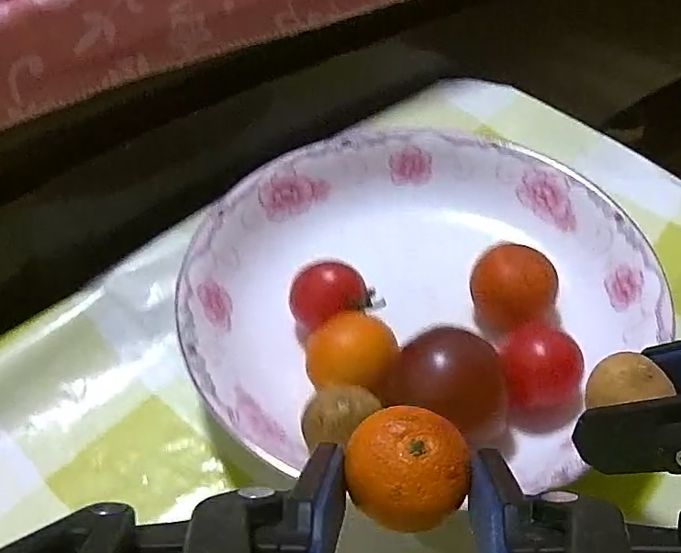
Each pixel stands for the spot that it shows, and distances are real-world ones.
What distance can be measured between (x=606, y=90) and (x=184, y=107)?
0.377 meters

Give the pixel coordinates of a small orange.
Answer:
(408, 469)

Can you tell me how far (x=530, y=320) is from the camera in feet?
0.802

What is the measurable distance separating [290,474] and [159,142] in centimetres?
16.3

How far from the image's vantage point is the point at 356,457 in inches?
5.67

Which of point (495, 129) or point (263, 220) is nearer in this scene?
point (263, 220)

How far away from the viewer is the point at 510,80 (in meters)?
0.430

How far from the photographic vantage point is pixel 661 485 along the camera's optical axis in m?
0.213

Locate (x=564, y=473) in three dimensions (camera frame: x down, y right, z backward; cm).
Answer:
(5.8, 6.5, -18.7)

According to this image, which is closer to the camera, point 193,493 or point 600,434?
point 600,434

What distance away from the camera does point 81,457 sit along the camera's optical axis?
0.229 m

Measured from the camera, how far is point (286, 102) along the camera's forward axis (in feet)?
1.051

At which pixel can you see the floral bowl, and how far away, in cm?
(402, 180), 30.5 cm

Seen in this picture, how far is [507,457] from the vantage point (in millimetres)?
216

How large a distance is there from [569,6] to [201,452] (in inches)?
14.94

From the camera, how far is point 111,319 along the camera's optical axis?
0.265 metres

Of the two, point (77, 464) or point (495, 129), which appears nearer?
point (77, 464)

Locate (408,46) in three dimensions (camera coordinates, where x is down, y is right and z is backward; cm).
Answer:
(-12.5, 3.5, -35.4)

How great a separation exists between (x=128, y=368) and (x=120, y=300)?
30 millimetres
